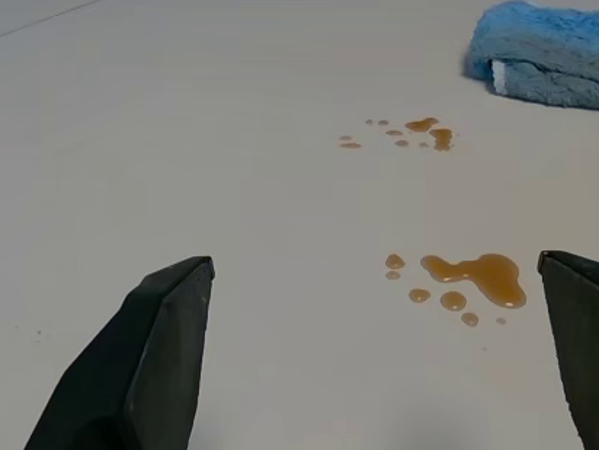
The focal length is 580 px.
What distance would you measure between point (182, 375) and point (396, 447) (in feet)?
0.341

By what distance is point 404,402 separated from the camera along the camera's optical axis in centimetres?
19.6

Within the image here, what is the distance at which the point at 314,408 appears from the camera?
0.194 m

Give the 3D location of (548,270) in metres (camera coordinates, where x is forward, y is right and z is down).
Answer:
(0.118, 0.053, 0.010)

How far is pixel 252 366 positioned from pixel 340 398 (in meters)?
0.035

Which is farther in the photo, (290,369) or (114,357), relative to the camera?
(290,369)

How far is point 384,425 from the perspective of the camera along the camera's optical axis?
189 mm

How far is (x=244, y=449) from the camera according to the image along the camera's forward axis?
18.1cm

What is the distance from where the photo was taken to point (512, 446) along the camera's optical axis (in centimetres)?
18.1

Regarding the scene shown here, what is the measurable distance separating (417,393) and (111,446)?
0.141 metres

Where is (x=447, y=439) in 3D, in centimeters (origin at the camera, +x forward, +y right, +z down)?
(18.4, 4.9, 7.1)

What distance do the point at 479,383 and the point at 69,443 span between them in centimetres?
16.4

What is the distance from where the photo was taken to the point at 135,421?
0.081m

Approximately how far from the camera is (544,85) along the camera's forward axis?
40.3 cm

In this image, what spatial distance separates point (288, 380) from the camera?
0.204 meters

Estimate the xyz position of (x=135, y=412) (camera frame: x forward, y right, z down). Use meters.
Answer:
(0.081, -0.023, 0.027)

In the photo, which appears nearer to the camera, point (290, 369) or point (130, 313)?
point (130, 313)

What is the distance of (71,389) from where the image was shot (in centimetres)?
8.2

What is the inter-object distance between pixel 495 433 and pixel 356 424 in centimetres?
4.6
